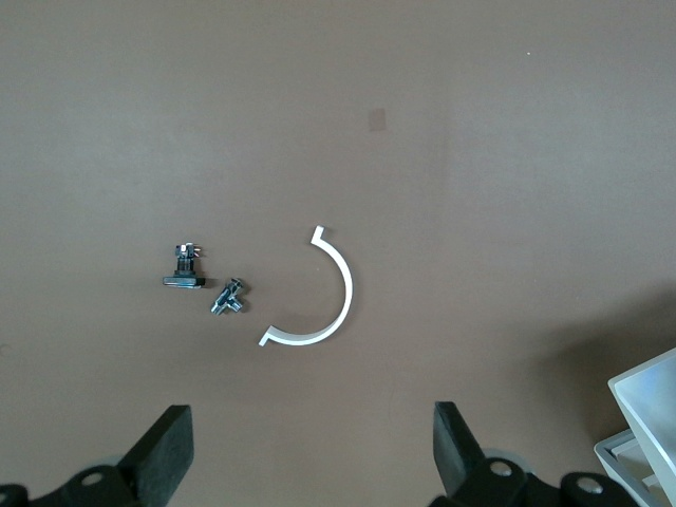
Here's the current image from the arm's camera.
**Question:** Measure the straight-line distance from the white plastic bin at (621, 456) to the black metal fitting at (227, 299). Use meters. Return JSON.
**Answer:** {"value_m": 0.602}

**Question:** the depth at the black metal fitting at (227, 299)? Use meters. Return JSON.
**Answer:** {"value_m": 0.606}

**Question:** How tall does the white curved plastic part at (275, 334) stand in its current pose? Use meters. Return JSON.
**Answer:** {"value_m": 0.019}

